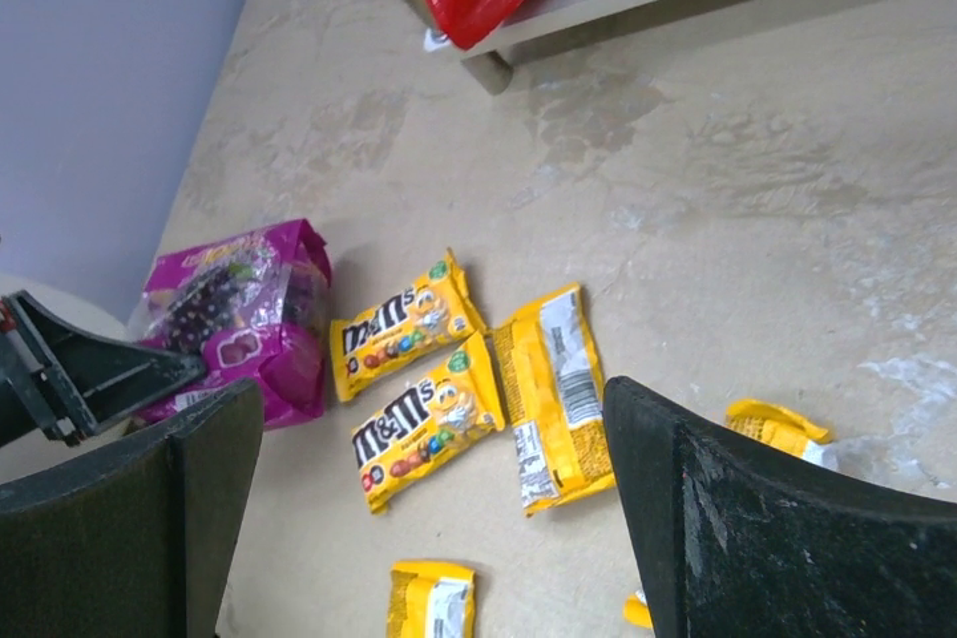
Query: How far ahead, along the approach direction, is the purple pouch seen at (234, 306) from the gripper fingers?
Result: Approximately 18.6 cm.
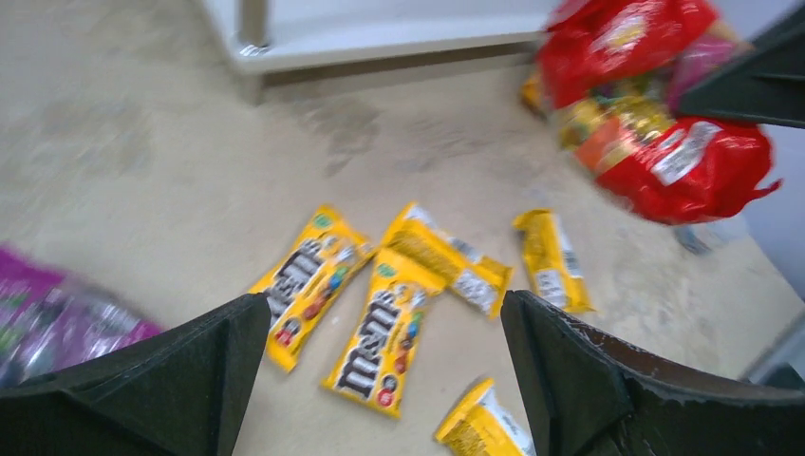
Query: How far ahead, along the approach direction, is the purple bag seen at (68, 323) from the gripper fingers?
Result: Approximately 2.7 cm.
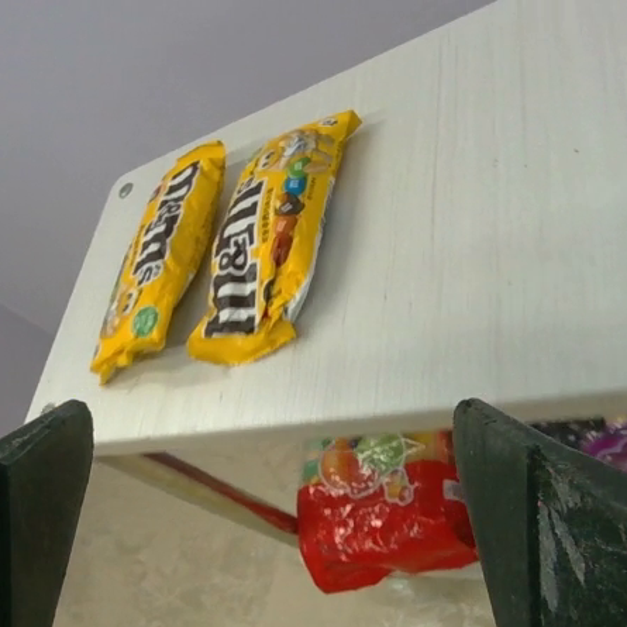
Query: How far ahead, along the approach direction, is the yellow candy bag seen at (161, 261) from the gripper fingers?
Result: Approximately 12.8 cm.
